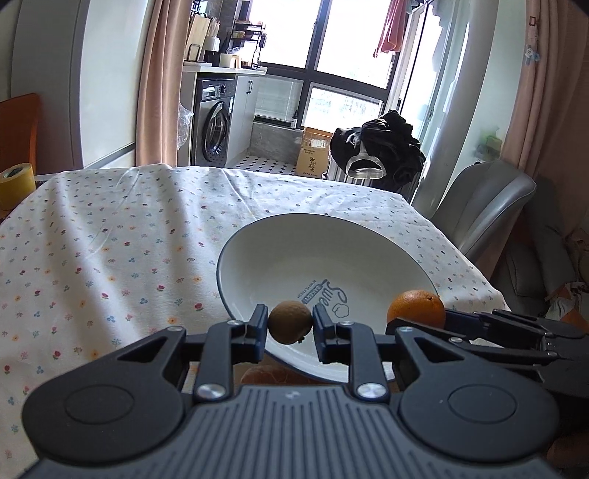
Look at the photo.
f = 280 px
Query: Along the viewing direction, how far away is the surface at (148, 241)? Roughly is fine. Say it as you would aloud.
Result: twenty-eight centimetres
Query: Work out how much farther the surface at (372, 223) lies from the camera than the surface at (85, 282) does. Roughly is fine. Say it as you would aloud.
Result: twenty-two centimetres
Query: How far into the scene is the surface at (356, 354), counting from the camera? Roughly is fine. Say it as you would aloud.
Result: eight centimetres
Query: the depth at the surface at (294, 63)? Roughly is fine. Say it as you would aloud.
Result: two hundred thirty-five centimetres
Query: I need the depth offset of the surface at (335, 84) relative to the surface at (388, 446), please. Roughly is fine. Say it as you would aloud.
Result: two hundred thirty-four centimetres
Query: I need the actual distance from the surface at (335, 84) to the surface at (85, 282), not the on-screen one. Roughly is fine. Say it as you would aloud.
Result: two hundred eighty centimetres
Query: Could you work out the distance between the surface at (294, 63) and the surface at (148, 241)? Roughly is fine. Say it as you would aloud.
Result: two hundred seventy-nine centimetres
